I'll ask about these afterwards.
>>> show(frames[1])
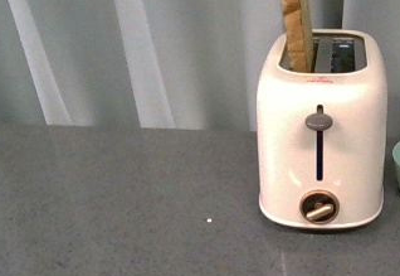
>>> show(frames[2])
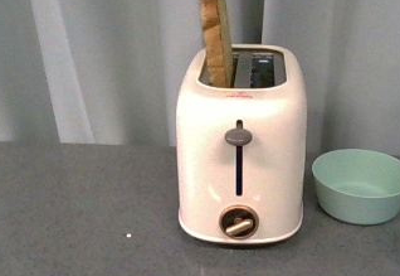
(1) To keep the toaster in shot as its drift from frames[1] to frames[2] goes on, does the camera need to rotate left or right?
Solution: left
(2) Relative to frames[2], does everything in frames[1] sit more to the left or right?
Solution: right
